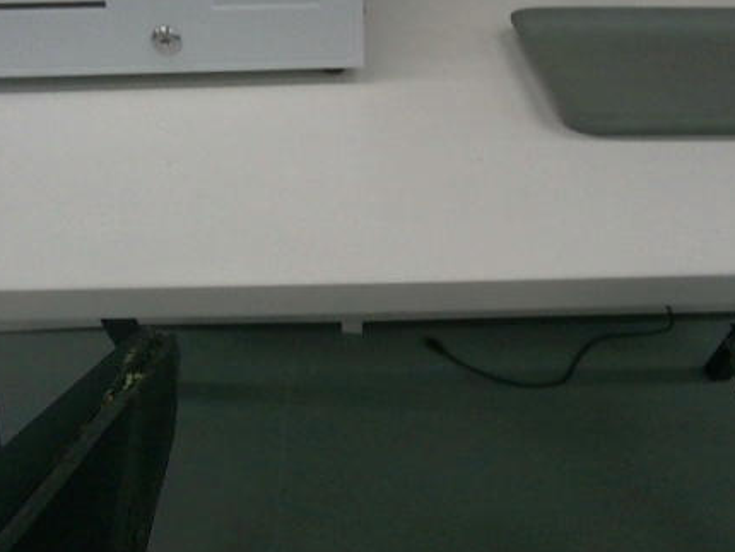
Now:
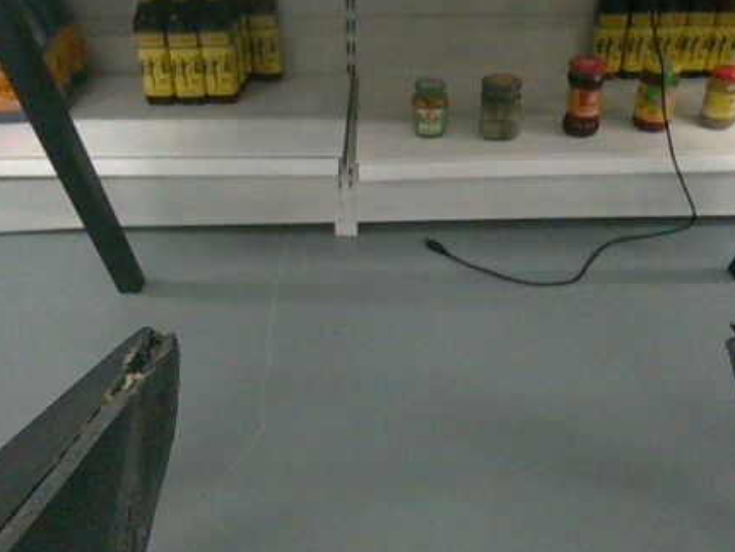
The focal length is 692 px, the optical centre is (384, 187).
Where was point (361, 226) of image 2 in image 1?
[366, 325]
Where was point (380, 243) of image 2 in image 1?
[383, 342]
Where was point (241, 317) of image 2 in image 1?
[257, 421]
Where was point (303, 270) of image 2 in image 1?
[312, 371]
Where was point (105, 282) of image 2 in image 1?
hidden
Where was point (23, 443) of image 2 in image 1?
on the gripper
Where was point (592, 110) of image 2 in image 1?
hidden
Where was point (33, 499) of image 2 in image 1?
on the gripper
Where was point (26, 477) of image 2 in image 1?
on the gripper
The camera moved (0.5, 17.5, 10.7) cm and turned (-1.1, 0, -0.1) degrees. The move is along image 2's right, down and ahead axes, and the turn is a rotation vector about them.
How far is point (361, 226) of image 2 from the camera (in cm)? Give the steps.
Same point in image 1: (366, 325)
Lens distortion: small
Corrected for the turn = (366, 325) rotated by (1.1, 0, 0.1) degrees = (366, 311)
Disparity in y = 311 - 226 = 85 px
Pixels from centre = 311 - 187 = 124 px
Depth = (focal length * move down - pixels from centre * move ahead) / disparity = (692 * 17.5 - 124 * 10.7) / 85 = (12110 - 1326.8) / 85 = 10783.2 / 85 = 126.9 cm
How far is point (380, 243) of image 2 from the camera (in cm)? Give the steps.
Same point in image 1: (383, 342)
Lens distortion: small
Corrected for the turn = (383, 342) rotated by (1.1, 0, 0.1) degrees = (383, 328)
Disparity in y = 328 - 243 = 85 px
Pixels from centre = 328 - 187 = 141 px
Depth = (focal length * move down - pixels from centre * move ahead) / disparity = (692 * 17.5 - 141 * 10.7) / 85 = (12110 - 1508.7) / 85 = 10601.3 / 85 = 124.7 cm
